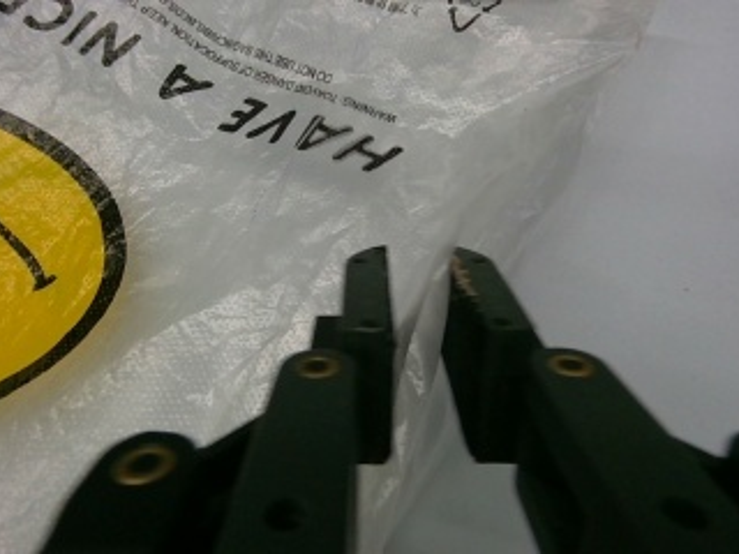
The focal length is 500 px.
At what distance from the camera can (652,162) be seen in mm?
186

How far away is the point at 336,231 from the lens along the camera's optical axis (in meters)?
0.17

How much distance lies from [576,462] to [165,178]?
16.5 centimetres

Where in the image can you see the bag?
[167, 231]

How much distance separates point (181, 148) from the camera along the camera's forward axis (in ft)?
0.61

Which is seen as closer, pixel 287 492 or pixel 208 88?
pixel 287 492

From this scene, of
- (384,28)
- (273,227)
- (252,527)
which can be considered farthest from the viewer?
(384,28)

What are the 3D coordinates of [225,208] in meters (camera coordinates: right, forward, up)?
(-0.050, 0.175, 0.024)

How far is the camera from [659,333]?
0.15 m

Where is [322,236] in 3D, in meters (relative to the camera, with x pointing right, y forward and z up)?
(-0.016, 0.171, 0.014)

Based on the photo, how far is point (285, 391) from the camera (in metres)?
0.07

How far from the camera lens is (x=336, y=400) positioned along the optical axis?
0.07 metres

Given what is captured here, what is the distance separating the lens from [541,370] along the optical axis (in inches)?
2.85

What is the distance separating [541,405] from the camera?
70 millimetres

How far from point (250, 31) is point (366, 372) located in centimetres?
17.4

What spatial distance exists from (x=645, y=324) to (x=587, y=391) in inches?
3.97

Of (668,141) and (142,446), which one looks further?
(668,141)

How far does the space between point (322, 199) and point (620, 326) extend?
4.14 inches
